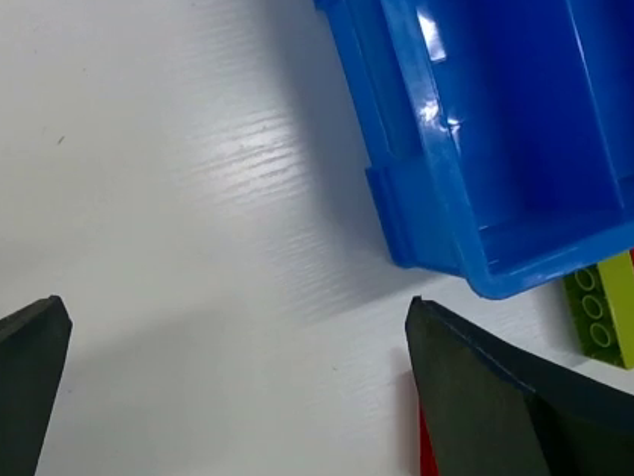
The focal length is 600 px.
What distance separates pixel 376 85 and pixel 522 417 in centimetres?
17.0

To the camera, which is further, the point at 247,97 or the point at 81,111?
the point at 247,97

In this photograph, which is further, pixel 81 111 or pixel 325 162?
pixel 325 162

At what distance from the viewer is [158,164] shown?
270 mm

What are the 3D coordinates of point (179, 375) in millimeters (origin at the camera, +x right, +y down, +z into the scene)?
(-65, 65, 277)

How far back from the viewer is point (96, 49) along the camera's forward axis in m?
0.26

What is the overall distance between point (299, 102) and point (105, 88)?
91 mm

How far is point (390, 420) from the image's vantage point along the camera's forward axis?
30.9 centimetres

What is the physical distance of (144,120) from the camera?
26.7cm

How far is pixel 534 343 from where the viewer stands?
1.088 ft

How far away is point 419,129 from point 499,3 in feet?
0.39

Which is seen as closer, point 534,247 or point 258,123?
point 534,247

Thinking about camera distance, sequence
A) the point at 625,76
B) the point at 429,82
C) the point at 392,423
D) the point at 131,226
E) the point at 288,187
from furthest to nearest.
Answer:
the point at 625,76, the point at 392,423, the point at 288,187, the point at 131,226, the point at 429,82

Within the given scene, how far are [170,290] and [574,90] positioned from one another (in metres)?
0.20

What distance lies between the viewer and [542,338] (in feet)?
1.09

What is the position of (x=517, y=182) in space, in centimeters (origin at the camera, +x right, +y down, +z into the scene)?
(10.4, -2.9, 32.2)

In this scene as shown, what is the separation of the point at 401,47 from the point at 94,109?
13.8cm

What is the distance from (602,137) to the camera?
266 mm

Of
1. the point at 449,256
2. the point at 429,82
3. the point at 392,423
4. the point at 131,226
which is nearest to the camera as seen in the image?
the point at 429,82

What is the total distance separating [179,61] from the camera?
0.27 meters

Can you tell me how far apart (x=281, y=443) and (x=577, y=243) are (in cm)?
16.4

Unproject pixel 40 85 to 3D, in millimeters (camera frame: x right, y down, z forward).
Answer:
(-123, -68, 254)

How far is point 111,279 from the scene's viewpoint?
0.873ft
